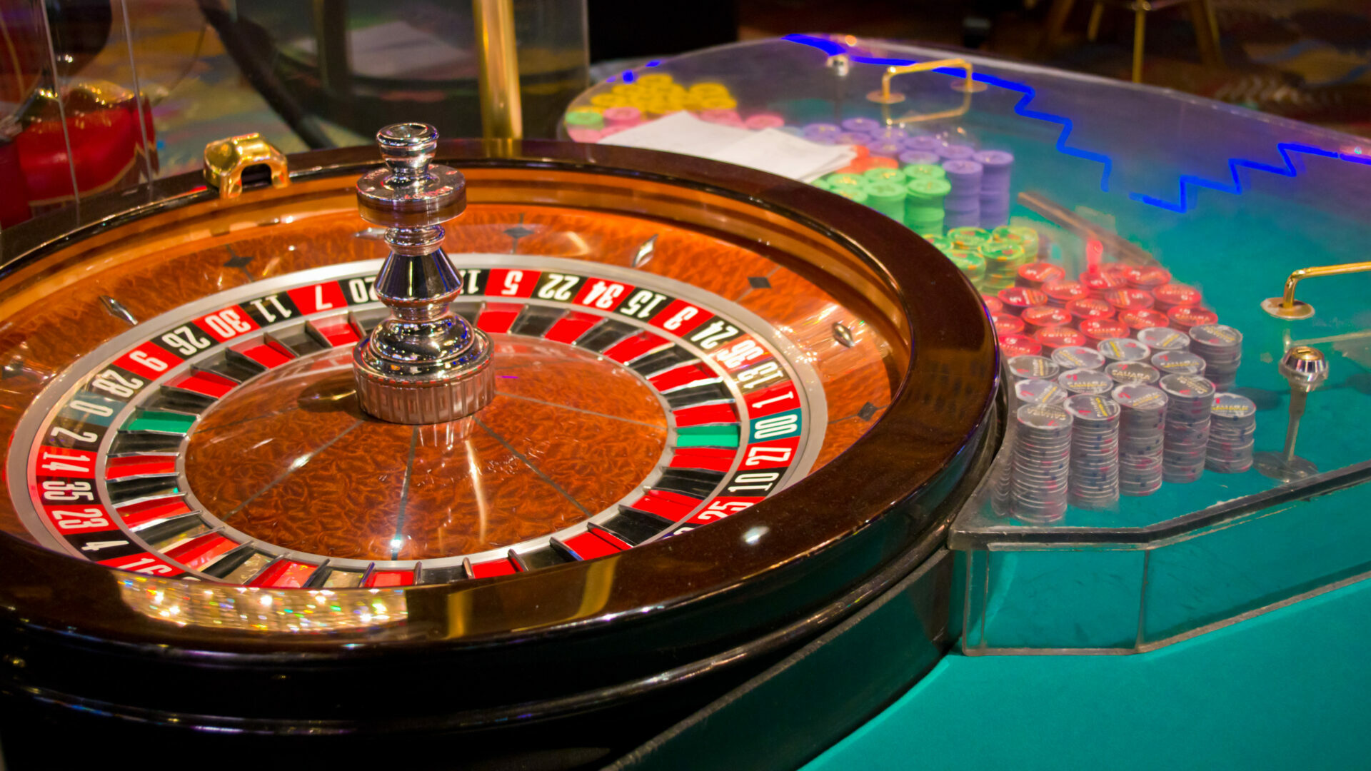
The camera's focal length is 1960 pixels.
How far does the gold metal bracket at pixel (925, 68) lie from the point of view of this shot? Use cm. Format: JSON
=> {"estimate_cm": 211}
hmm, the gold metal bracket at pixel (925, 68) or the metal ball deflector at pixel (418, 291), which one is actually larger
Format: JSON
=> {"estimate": "metal ball deflector"}
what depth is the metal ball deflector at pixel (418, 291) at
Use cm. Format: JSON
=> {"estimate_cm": 132}
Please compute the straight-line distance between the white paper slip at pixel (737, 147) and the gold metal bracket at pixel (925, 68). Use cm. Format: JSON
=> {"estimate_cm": 32}
